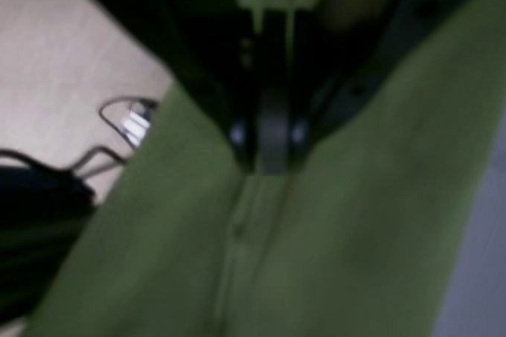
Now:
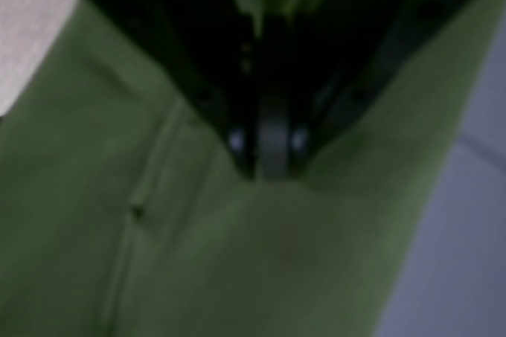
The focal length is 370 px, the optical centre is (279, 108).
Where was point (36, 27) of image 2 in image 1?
[78, 81]
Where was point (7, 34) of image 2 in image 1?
[52, 90]
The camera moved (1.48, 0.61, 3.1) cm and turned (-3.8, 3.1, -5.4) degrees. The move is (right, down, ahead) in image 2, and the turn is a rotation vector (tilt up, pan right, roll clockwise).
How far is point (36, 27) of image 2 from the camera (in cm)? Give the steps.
Match in image 1: (78, 81)
Lens distortion: too large to triangulate
Depth: about 100.1 cm
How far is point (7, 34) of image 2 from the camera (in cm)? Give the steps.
Match in image 1: (52, 90)
Lens distortion: too large to triangulate
Depth: about 101.1 cm
